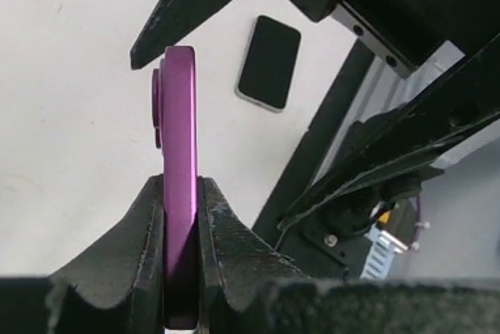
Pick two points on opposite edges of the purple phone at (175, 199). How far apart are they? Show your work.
True size ~ 6.7 cm
Opposite edges: (173, 47), (177, 327)
Size in the image = sqrt((177 - 173)**2 + (327 - 47)**2) = 280 px
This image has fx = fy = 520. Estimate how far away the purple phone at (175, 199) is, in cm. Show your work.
Distance = focal length * true size / size in the image = 520 * 6.7 / 280 = 12.4 cm
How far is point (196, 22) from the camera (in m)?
0.234
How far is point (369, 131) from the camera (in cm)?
56.0
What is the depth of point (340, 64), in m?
0.752
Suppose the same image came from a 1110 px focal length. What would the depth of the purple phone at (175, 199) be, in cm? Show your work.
Distance = focal length * true size / size in the image = 1110 * 6.7 / 280 = 26.6 cm
